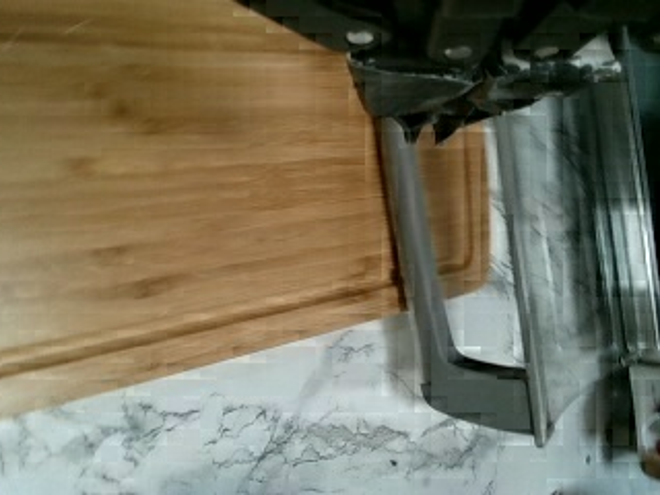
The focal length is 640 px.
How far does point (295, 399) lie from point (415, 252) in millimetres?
94

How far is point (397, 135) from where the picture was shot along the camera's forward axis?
0.32 m

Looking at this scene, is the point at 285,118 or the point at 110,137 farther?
the point at 285,118

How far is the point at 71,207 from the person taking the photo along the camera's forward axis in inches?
9.43

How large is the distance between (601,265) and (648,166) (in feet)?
0.24

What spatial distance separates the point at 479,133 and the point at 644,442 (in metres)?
0.22

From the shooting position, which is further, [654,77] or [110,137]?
[654,77]

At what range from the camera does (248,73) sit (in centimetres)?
28.8

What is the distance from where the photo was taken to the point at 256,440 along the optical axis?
0.992 ft

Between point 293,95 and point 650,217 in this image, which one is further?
point 650,217

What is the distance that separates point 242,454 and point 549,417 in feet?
0.47

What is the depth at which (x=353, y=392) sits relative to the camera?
13.29 inches

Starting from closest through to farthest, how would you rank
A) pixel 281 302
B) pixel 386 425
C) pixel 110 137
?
pixel 110 137 → pixel 281 302 → pixel 386 425

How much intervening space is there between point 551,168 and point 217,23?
273 mm

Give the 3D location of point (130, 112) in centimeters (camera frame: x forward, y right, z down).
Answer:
(25.4, -8.0, -5.4)

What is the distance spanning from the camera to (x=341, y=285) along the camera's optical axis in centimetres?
31.3

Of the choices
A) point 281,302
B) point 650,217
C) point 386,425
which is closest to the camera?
point 281,302

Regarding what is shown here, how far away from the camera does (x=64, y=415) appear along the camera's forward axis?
0.827 ft

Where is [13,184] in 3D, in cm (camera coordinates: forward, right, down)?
(22.8, -11.4, -2.3)

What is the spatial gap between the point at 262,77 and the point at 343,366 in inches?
5.97

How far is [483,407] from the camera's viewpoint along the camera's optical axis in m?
0.31

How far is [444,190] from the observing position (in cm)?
36.1

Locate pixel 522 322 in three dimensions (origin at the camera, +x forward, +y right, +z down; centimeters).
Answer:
(29.7, 8.9, 3.5)
